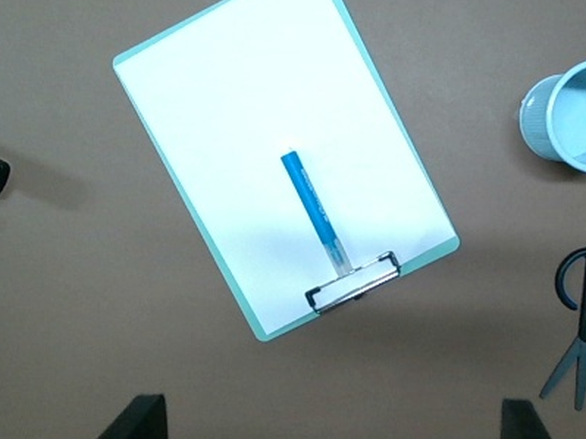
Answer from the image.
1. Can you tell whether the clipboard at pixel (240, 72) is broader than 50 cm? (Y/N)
N
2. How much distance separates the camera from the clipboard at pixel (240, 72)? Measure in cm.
53.7 cm
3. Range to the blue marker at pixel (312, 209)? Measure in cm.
53.4 cm
